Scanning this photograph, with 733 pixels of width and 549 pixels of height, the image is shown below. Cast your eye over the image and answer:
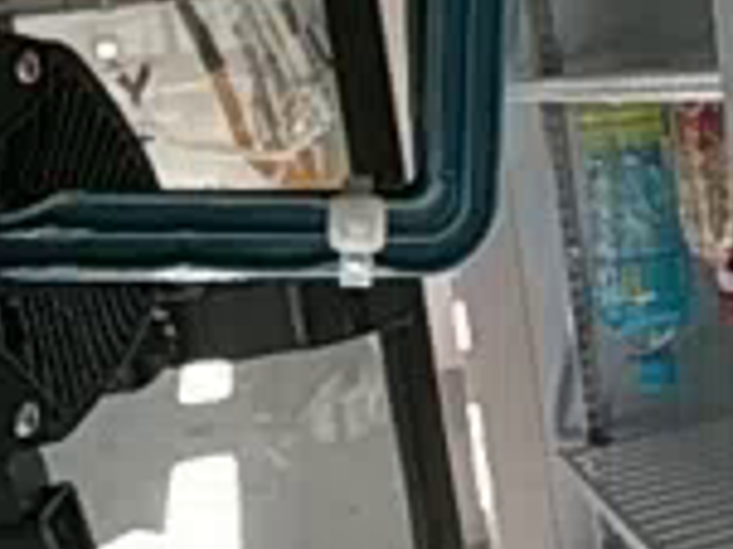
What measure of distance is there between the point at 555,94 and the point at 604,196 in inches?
3.57

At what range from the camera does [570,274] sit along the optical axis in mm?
753

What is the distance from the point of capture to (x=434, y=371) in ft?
2.553

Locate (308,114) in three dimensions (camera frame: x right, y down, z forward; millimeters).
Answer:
(-41, -120, 793)

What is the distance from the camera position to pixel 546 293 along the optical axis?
769 mm

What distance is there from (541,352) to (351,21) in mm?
278

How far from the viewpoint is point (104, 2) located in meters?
0.801

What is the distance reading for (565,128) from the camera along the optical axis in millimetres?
712

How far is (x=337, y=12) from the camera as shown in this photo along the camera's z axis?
0.743 m

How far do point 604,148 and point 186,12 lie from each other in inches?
13.31

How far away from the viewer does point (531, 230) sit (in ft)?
2.517

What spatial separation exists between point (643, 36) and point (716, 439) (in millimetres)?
293

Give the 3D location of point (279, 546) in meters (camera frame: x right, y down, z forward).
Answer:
(-0.067, 0.217, 0.863)

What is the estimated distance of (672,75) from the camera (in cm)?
43.9

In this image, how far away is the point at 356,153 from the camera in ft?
2.494

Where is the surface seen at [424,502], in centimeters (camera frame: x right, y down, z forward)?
(4.6, 17.0, 79.4)
